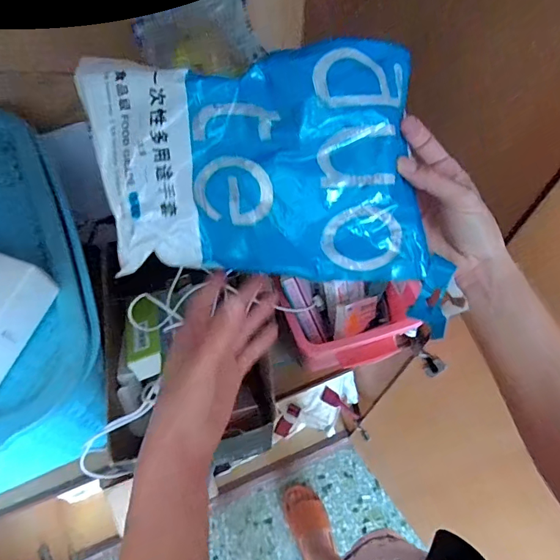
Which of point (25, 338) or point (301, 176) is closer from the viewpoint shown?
point (301, 176)

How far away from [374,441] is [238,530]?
43.6 cm

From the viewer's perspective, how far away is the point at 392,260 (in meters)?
0.35

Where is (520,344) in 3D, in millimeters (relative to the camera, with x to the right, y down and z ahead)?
(186, 50, 343)

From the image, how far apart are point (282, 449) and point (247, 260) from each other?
2.856 ft

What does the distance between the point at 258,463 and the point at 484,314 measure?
0.86 m

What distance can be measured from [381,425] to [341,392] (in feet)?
0.78

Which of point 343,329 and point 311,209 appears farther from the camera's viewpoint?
point 343,329

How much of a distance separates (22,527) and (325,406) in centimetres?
66.6

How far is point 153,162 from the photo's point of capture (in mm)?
340

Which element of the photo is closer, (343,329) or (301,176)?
(301,176)

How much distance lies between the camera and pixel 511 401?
35.8cm

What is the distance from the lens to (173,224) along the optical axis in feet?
1.18

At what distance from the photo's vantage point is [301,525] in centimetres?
120.2

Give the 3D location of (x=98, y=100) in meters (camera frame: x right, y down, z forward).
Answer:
(-0.134, -0.132, 0.326)

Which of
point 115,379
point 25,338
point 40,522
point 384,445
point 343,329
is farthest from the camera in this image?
point 384,445

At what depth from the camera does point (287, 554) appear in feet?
3.85

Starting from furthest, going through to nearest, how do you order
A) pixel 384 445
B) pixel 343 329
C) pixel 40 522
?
pixel 384 445, pixel 40 522, pixel 343 329

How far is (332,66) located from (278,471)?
1.16m

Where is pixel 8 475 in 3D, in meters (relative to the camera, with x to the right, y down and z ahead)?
(-0.340, 0.245, 0.555)

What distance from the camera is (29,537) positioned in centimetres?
91.4

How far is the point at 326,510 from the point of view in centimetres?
122.4

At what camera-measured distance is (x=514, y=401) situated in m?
0.36
